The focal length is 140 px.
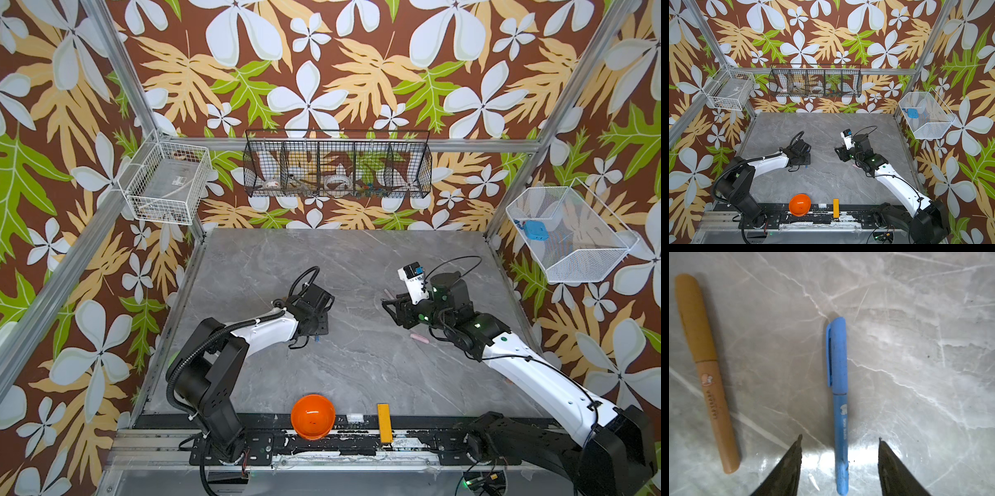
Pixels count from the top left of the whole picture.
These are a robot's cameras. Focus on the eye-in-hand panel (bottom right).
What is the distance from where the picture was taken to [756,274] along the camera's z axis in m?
0.115

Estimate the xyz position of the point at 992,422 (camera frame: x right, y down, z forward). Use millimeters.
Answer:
(171, 48, 137)

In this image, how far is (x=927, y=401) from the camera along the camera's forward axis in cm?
13.0

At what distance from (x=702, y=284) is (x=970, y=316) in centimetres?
24.5

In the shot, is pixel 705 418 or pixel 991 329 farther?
pixel 991 329

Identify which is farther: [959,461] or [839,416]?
[959,461]

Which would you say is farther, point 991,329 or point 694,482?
point 991,329

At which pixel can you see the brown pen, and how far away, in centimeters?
(717, 412), 10.6 centimeters

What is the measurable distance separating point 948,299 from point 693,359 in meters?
0.226

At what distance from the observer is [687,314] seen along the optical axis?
10.3 centimetres

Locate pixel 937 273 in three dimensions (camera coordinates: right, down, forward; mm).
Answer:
(105, -94, 129)

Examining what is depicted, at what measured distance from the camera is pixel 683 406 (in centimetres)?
11.2

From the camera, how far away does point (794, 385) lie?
4.68 inches

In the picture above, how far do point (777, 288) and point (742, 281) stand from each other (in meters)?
0.027

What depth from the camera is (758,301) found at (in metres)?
0.116

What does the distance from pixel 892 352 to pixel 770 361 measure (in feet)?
0.357

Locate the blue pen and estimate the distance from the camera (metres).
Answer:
(840,421), 0.112 metres

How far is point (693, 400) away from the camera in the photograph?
11.3 centimetres

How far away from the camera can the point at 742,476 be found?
0.382ft
